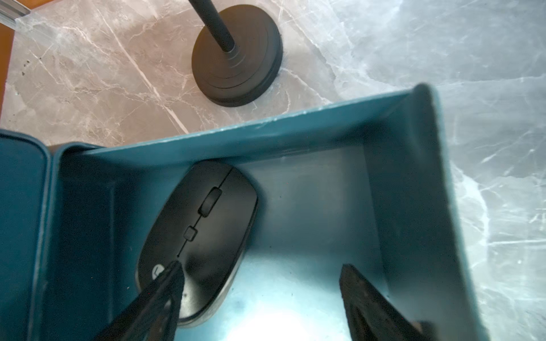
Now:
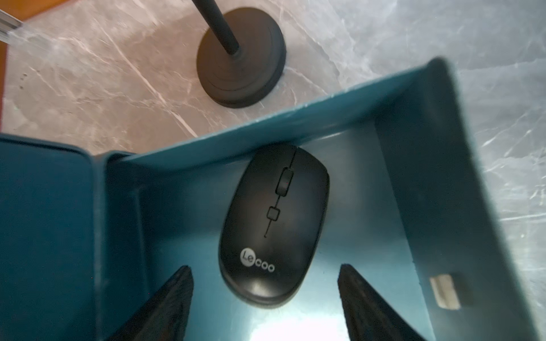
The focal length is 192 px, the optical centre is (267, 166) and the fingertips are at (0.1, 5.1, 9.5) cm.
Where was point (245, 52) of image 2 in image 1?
[240, 50]
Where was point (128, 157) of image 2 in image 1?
[91, 150]
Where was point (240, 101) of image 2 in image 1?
[233, 100]
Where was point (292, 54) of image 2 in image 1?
[289, 54]
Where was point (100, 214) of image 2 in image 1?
[47, 210]
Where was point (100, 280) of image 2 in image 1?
[37, 281]
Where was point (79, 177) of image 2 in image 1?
[30, 169]
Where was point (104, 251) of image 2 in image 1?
[45, 249]
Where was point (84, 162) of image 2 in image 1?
[38, 154]
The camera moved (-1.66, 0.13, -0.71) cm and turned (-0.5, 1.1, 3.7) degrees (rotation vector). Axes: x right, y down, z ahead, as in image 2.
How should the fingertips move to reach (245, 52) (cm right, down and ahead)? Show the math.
Same point in image 1: (240, 50)
Lens distortion: small
With the camera's turn undone = (240, 50) rotated by (0.5, -1.1, -3.7) degrees = (229, 49)
Disparity in x = 229 - 245 = -16 px
Pixels from centre = 229 - 267 = -38 px
Depth = (focal length * move right - pixels from centre * move ahead) / disparity = (192 * (-1.66) - (-38) * (-0.71)) / (-16) = (-318.72 - 26.98) / (-16) = -345.7 / (-16) = 21.6 cm
Right of the camera: about -2.4 cm
Down from the camera: about -12.0 cm
From the fingertips = (right, down, depth) - fingertips = (-2.4, -12.0, 21.6) - (0.1, 5.1, 9.5) = (-2.5, -17.1, 12.1) cm
If I closed now, would that point be between the fingertips? no
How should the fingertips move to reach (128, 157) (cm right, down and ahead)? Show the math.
Same point in image 1: (91, 150)
Lens distortion: small
With the camera's turn undone = (91, 150) rotated by (0.5, -1.1, -3.7) degrees = (83, 160)
Disparity in x = 83 - 128 = -45 px
Pixels from centre = 83 - 267 = -184 px
Depth = (focal length * move right - pixels from centre * move ahead) / disparity = (192 * (-1.66) - (-184) * (-0.71)) / (-45) = (-318.72 - 130.64) / (-45) = -449.36 / (-45) = 10.0 cm
Right of the camera = (x - centre x) * depth / focal length = (128 - 267) * 10.0 / 192 = -7.2 cm
Down from the camera = (y - centre y) * depth / focal length = (157 - 166) * 10.0 / 192 = -0.5 cm
From the fingertips = (right, down, depth) - fingertips = (-7.2, -0.5, 10.0) - (0.1, 5.1, 9.5) = (-7.3, -5.6, 0.5) cm
If I closed now, would that point be between the fingertips? no
